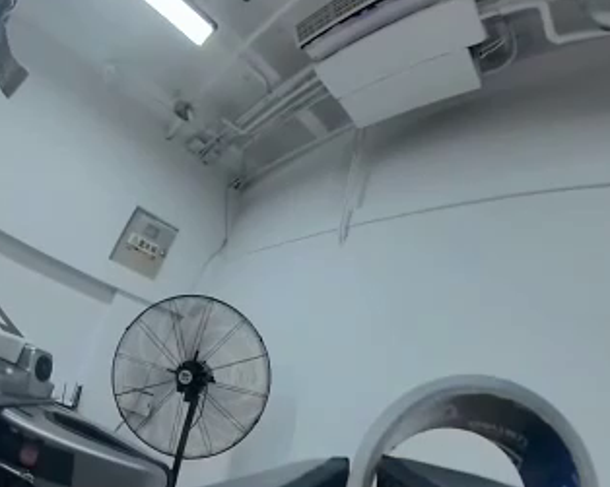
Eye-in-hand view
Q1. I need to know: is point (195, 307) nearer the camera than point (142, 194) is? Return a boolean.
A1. True

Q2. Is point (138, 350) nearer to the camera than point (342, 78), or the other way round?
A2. Point (138, 350), I think.

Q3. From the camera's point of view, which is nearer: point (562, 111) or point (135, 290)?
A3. Point (562, 111) is nearer.

